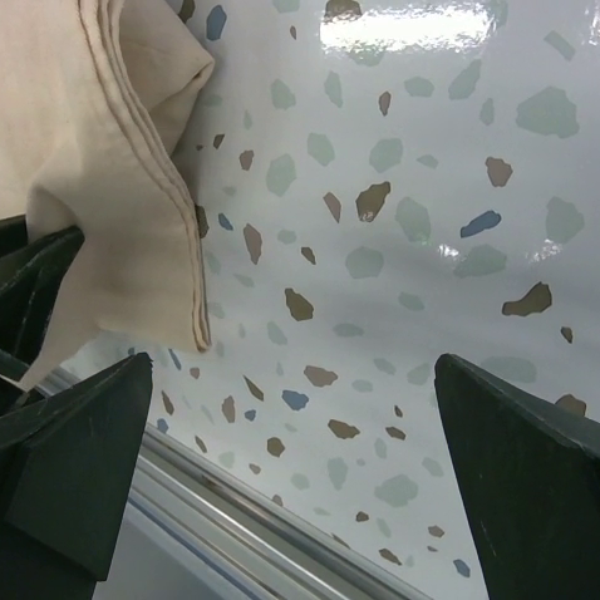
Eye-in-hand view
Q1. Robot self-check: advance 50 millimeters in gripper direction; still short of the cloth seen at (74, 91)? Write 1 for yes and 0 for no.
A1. 1

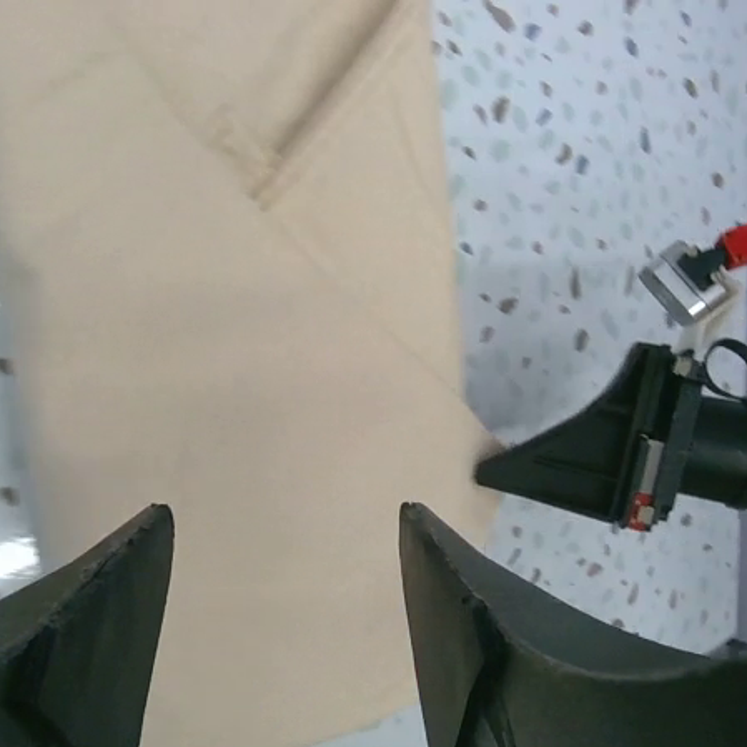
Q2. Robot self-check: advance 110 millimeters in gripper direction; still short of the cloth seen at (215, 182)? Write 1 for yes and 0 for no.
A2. 1

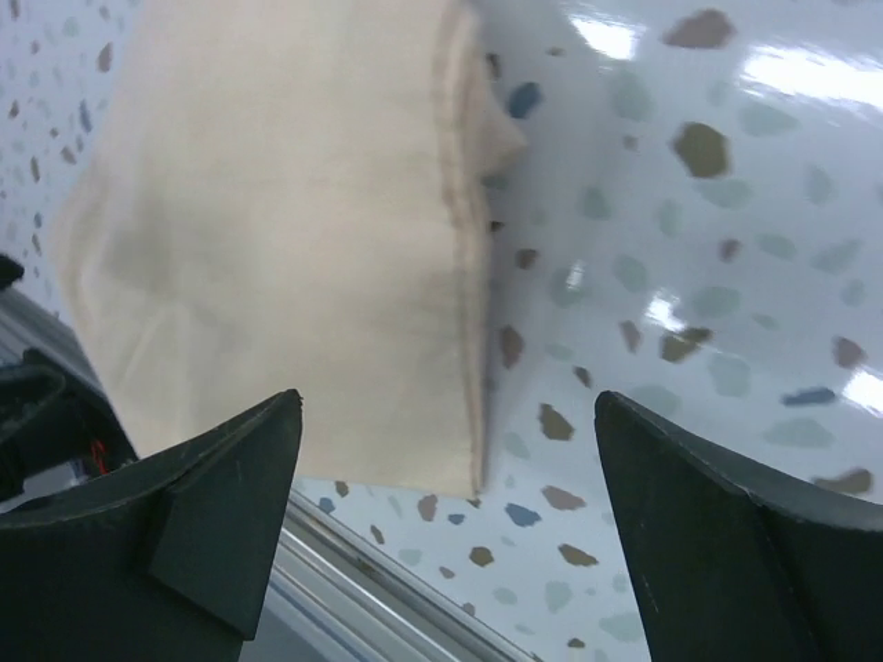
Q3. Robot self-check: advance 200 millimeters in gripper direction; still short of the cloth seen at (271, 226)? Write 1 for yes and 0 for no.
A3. 0

